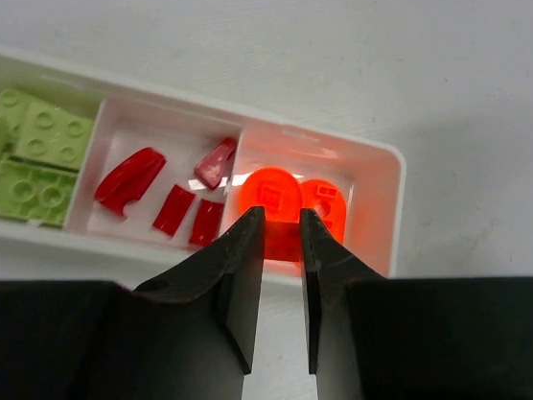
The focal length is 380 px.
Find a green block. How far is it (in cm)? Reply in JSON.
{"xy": [54, 138], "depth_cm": 21.6}
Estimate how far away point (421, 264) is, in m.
0.305
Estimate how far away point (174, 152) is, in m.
0.267
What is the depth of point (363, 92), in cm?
32.1
